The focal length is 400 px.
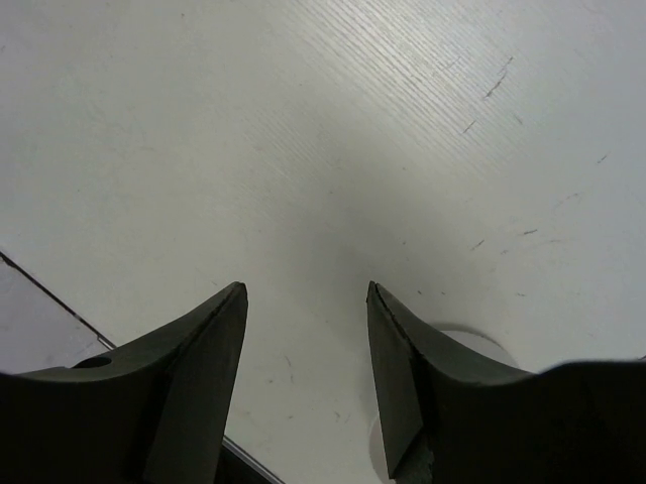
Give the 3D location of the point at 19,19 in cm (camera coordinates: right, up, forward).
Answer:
(-28.1, 21.1, 36.2)

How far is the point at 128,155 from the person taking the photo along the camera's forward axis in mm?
387

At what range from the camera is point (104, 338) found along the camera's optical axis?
46.8 centimetres

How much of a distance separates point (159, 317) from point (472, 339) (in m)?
0.333

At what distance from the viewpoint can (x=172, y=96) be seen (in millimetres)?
362

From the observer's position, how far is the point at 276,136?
0.358m

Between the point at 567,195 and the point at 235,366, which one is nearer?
the point at 235,366

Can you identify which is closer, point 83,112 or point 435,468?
point 435,468

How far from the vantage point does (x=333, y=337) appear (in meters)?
0.414

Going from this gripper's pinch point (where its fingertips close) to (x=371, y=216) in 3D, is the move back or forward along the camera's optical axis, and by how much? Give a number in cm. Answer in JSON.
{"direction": "forward", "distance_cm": 21.7}

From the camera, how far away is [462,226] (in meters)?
0.356

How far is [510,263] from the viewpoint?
0.359 m

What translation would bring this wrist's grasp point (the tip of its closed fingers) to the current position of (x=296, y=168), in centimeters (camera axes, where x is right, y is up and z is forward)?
(-1.9, 8.9, 21.5)

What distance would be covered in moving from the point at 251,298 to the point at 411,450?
0.350 meters

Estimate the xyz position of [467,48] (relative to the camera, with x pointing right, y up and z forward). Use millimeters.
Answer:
(115, 158, 311)

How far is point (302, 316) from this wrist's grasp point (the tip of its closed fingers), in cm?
26.9

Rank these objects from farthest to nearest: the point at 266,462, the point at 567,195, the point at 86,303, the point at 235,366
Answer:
the point at 266,462 → the point at 86,303 → the point at 567,195 → the point at 235,366

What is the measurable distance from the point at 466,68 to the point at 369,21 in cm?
8.6

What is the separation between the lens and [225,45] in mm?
340

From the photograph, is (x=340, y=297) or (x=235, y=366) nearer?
(x=235, y=366)

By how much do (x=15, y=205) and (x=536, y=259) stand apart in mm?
537

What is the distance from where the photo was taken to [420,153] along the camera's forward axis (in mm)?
342

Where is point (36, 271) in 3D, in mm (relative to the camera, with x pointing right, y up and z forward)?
(-332, -27, 453)

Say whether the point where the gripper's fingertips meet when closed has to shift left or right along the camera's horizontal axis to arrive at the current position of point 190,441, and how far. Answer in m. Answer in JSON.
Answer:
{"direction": "left", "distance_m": 0.024}

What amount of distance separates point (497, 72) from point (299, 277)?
251 mm

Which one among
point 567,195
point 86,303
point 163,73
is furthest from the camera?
point 86,303

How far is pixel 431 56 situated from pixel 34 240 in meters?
0.453
